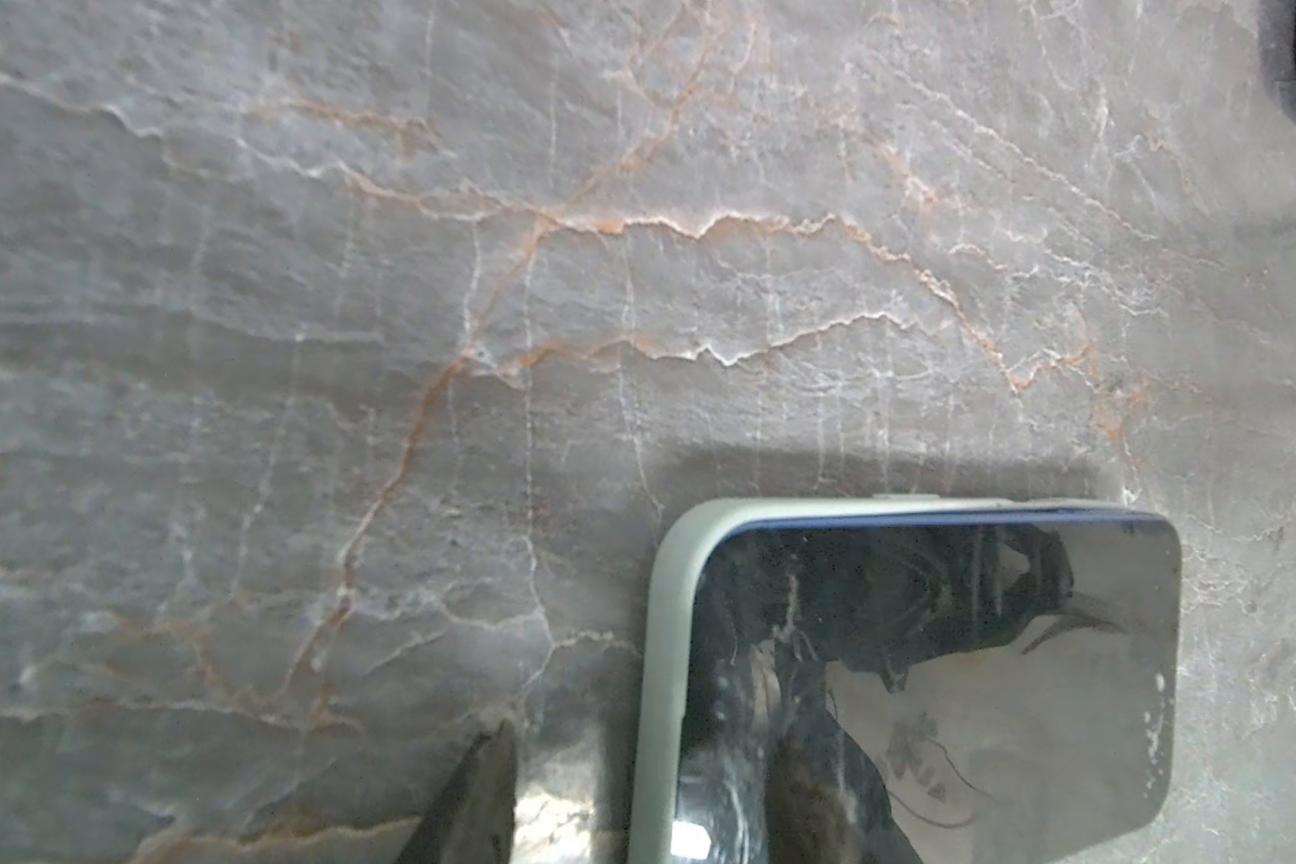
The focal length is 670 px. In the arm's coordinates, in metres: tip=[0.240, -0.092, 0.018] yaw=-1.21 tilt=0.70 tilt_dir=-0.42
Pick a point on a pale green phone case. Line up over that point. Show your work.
Pale green phone case: pixel (646, 727)
Going straight down, the gripper lands at: (579, 727)
Offset right in the picture ≈ 0.009 m
Offset up in the picture ≈ 0.000 m
Picture right, in the arm's axes = (cos(yaw), sin(yaw)) = (cos(-1.21), sin(-1.21)) = (0.353, -0.936)
Picture up, in the arm's axes = (-sin(yaw), cos(yaw)) = (0.936, 0.353)
Move = offset right × picture right + offset up × picture up = 0.009 × (0.353, -0.936) + 0.000 × (0.936, 0.353) = (0.003, -0.008) m
New position = tip + move = (0.240, -0.092) + (0.003, -0.008) = (0.243, -0.100) m
Distance to move = √(0.003² + (-0.008)²) = 0.009 m
Lined up before moving (within 0.02 m)? 0.009 < 0.02, so yes
